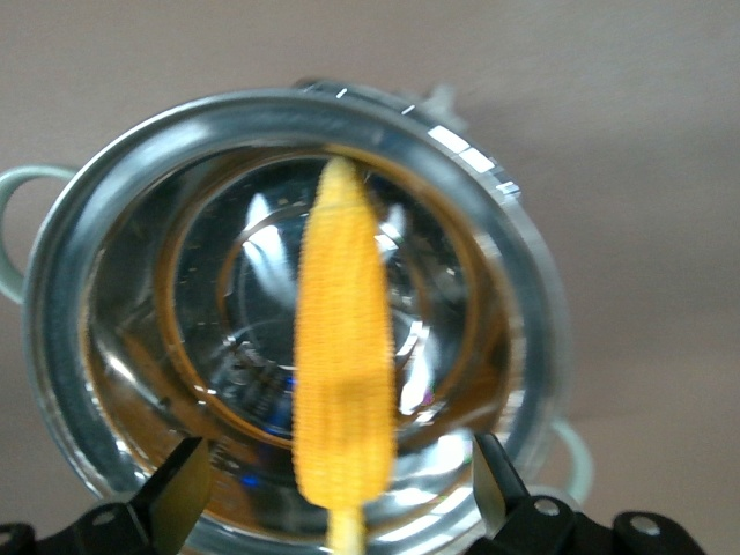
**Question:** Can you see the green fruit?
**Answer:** no

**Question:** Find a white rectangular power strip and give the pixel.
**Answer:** I can't spot any white rectangular power strip.

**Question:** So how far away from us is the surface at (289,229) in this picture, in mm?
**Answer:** ~279 mm

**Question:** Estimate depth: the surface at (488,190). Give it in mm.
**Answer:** ~174 mm

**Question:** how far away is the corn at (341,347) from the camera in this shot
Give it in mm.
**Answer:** ~223 mm

